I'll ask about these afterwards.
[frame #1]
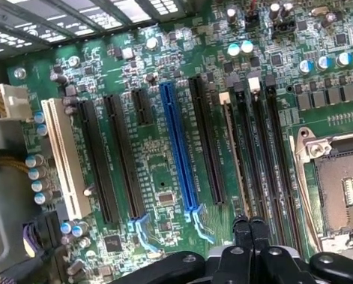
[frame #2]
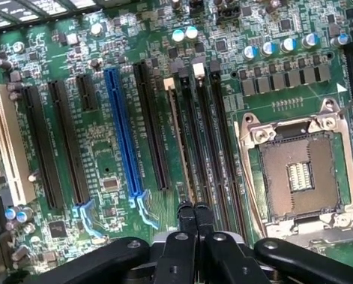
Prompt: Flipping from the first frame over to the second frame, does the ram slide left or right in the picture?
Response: left

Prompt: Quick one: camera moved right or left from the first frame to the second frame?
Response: right

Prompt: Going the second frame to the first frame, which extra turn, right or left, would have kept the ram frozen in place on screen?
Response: right

